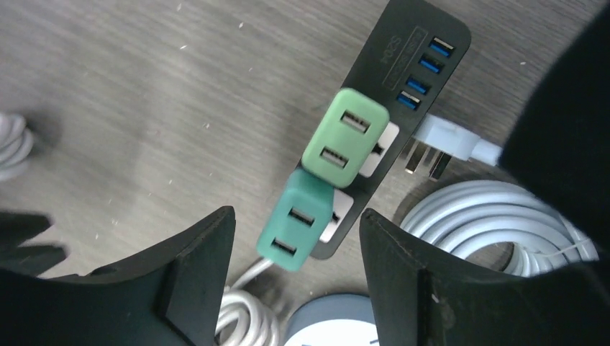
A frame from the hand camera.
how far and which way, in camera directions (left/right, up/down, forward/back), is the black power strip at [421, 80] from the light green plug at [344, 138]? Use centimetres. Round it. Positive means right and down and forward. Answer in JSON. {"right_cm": 5, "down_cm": -3, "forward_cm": 3}
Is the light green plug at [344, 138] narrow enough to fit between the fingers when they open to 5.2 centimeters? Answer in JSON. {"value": true}
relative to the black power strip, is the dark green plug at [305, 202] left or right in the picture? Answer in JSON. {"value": "left"}
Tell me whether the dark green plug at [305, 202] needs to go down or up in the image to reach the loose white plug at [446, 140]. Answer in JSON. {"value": "up"}
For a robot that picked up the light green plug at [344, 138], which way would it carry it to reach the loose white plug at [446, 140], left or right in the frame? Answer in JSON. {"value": "right"}
